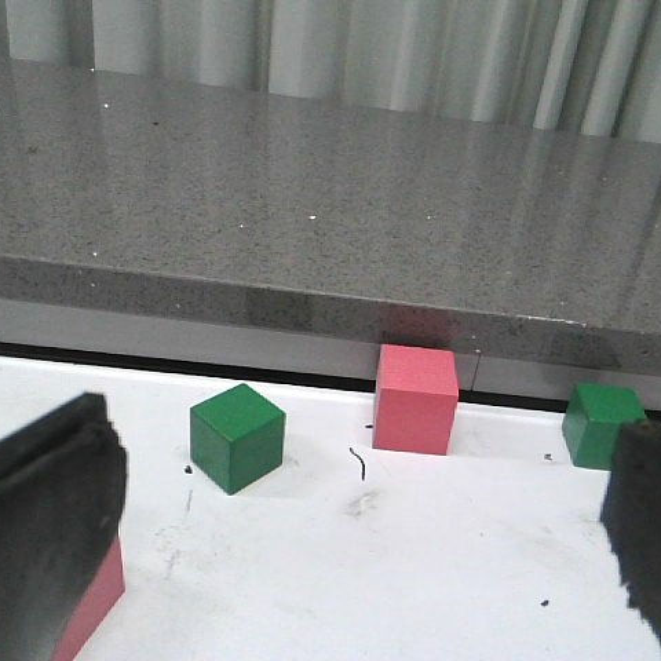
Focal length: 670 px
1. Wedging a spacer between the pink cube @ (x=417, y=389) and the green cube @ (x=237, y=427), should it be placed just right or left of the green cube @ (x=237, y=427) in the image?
right
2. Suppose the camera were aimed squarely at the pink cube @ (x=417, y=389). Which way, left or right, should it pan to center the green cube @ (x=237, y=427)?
left
